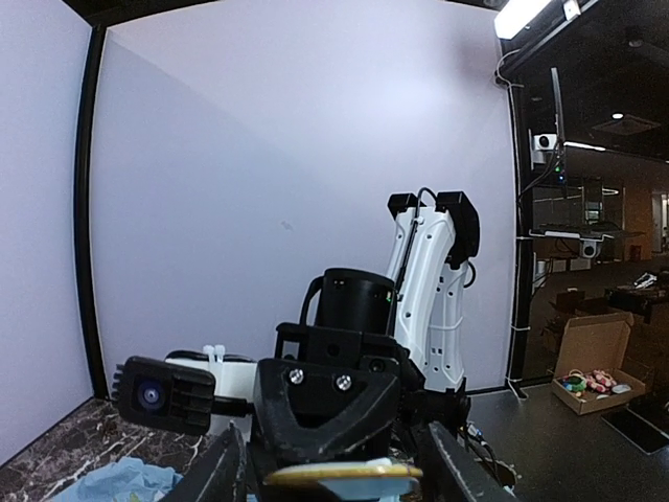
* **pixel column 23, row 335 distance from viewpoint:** 521 millimetres
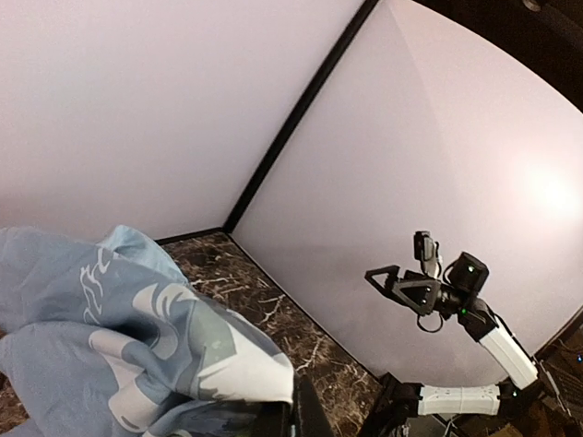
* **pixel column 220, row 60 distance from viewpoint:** 594 millimetres
